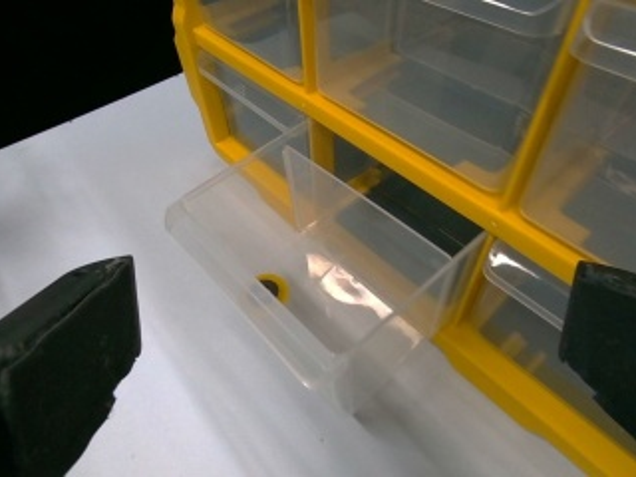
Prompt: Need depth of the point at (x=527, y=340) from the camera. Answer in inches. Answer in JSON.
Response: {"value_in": 8.6}

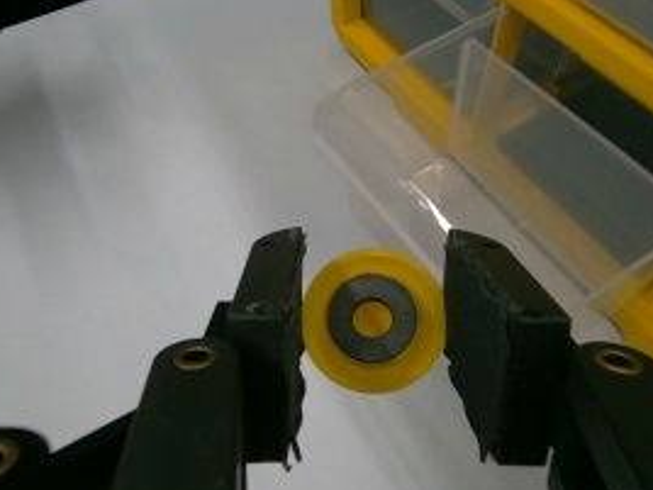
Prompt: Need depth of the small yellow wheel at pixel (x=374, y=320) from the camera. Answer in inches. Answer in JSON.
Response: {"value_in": 3.4}

